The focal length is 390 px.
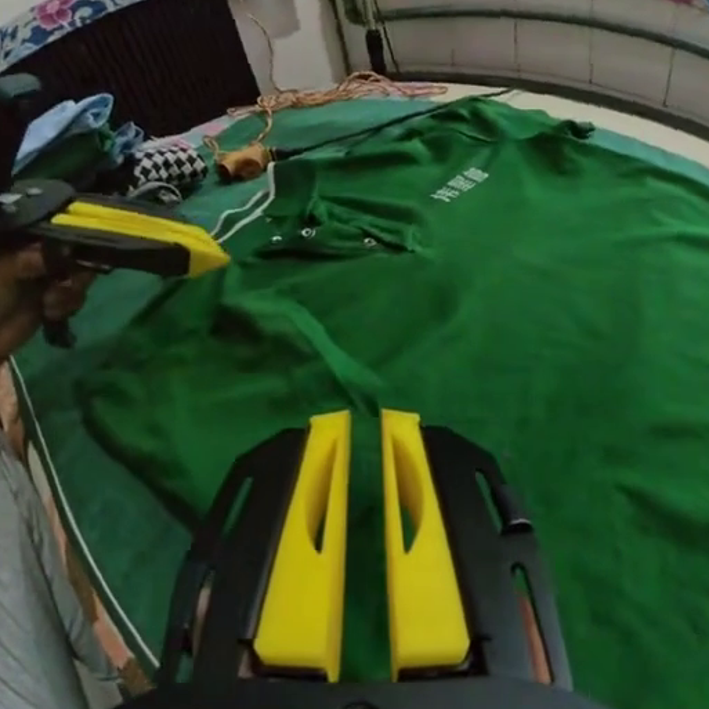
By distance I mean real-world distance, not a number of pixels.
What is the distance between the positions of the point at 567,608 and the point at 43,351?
0.607 m

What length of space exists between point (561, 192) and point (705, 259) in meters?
0.171

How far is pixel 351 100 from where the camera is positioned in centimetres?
77.2

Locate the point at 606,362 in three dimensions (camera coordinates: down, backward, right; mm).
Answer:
(0, -243, 178)

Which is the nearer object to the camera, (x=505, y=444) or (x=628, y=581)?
(x=628, y=581)

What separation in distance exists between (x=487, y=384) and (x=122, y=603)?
29.3 cm

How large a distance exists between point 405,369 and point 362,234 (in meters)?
0.166

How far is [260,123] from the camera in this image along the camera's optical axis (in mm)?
788

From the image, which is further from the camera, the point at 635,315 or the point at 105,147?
the point at 105,147

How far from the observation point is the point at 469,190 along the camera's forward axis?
412mm

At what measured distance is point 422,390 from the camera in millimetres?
256

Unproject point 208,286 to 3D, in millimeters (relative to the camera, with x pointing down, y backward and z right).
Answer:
(-71, -377, -146)

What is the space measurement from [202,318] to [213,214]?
0.268 meters

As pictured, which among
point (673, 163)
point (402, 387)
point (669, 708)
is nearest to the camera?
point (669, 708)

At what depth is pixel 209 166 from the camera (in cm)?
67.1

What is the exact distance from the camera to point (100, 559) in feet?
0.735

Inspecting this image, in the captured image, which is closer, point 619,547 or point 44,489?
point 619,547

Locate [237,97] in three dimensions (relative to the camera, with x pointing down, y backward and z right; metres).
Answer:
(-0.828, -1.091, -0.373)

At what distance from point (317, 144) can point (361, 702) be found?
72.1cm

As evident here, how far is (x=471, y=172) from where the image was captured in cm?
44.4

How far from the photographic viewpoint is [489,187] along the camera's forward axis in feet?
1.352

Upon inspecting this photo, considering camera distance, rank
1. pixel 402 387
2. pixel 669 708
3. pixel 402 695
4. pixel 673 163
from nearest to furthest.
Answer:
1. pixel 402 695
2. pixel 669 708
3. pixel 402 387
4. pixel 673 163

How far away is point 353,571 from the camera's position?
193 millimetres
